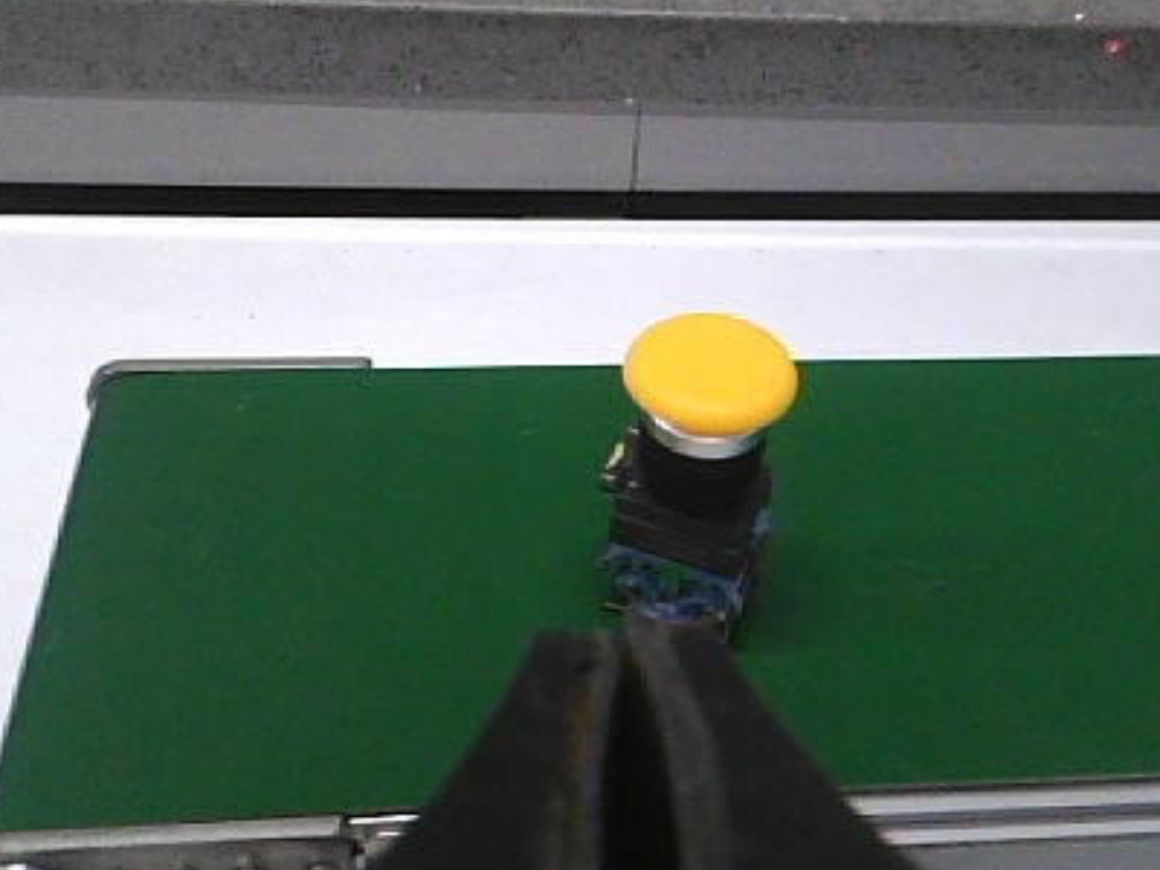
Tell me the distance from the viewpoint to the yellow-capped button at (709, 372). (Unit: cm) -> 30.0 cm
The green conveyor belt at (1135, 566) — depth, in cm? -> 37.7 cm
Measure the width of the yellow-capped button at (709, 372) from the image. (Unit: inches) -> 1.4 in
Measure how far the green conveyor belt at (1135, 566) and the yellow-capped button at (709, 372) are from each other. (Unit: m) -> 0.149 m
